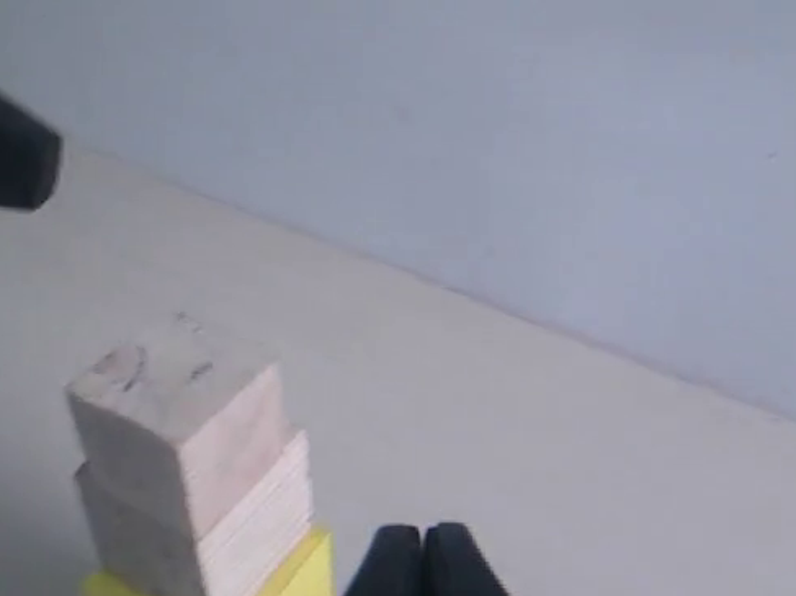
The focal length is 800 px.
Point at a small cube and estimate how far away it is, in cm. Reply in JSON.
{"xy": [180, 420], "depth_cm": 20.6}
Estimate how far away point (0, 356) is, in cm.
56.2
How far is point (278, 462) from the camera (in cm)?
24.8
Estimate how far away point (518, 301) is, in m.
0.61
